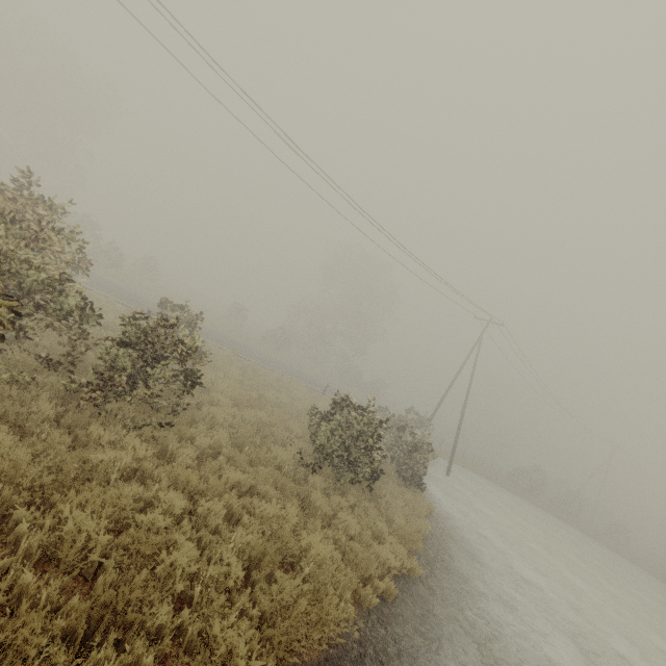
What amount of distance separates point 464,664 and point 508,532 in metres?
15.0

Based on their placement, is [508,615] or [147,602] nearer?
[147,602]

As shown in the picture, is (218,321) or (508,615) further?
(218,321)

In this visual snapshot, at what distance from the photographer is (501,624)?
822 centimetres

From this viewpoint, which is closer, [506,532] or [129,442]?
[129,442]

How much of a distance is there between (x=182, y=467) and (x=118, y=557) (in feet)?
9.12

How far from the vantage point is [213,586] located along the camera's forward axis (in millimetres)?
4359

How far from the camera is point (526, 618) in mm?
9305

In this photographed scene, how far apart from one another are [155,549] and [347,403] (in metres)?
6.62

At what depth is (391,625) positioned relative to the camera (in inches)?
236

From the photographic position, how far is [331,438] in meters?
10.5

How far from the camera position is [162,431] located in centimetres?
715

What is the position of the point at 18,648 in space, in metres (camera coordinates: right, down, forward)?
(-2.55, 2.56, 2.70)

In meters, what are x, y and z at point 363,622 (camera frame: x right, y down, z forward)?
(0.52, 4.94, 5.68)

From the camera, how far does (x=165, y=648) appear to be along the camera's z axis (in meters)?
3.39

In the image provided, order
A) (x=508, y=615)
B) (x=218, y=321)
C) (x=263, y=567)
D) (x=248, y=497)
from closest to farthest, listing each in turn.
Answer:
(x=263, y=567)
(x=248, y=497)
(x=508, y=615)
(x=218, y=321)

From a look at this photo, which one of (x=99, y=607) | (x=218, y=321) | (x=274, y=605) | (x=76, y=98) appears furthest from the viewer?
(x=76, y=98)

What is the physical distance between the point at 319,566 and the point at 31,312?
6791mm

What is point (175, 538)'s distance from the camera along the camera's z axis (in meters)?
4.67

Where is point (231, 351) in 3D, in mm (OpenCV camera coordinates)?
(-6389, 1147, 20969)
